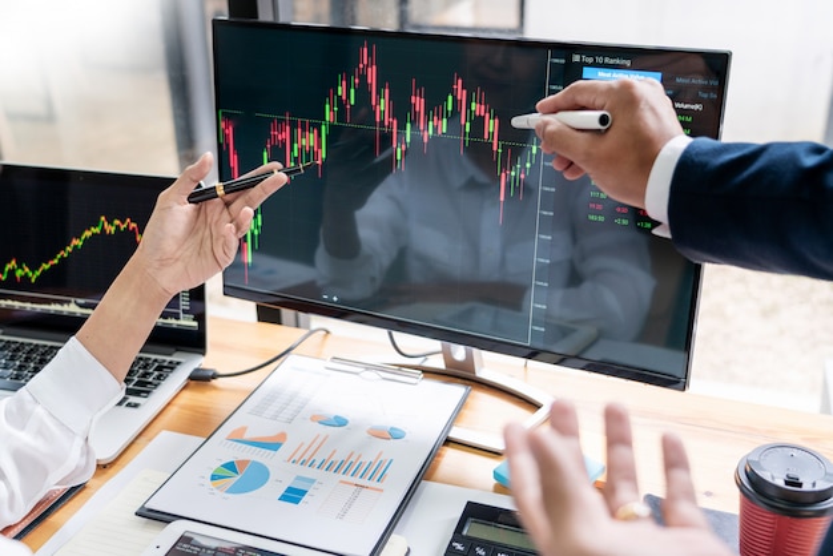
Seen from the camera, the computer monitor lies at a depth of 5ft.
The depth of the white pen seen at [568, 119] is 4ft.
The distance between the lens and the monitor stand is 5ft.
